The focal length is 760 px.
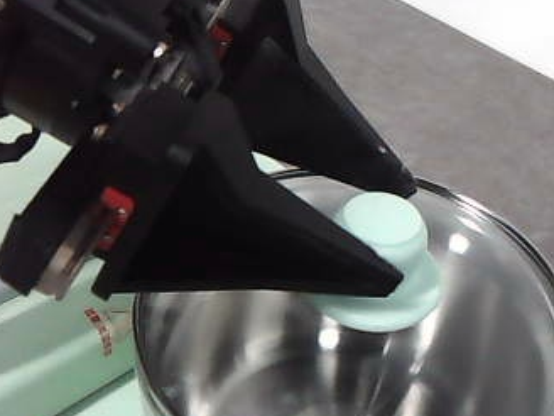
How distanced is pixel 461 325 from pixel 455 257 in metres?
0.028

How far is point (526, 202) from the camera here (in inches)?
22.05

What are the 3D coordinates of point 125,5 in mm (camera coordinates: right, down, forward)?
(-36, -49, 200)

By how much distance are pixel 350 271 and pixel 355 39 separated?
0.551m

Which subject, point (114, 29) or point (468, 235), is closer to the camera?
point (114, 29)

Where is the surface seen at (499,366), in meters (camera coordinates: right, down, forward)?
(0.085, 0.060, 0.281)

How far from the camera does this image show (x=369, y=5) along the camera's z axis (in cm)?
79.7

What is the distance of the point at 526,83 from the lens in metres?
0.700

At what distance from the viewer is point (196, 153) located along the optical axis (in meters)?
0.186

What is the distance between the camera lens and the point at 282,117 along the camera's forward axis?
0.265m

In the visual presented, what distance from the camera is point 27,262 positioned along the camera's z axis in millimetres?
199

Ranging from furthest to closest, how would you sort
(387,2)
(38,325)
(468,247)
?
(387,2), (38,325), (468,247)

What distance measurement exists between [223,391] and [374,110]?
383mm

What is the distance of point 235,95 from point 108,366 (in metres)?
0.141

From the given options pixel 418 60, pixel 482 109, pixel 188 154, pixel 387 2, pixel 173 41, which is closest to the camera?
pixel 188 154

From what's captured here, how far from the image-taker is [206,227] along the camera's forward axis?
0.665 ft

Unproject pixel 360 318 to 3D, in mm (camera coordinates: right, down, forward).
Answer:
(26, 35, 237)

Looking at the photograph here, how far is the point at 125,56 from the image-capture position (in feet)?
0.656

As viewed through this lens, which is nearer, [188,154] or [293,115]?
[188,154]

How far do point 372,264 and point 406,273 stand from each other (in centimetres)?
2.0

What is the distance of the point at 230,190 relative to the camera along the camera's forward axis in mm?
195

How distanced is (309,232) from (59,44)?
77mm

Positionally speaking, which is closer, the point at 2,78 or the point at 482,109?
the point at 2,78
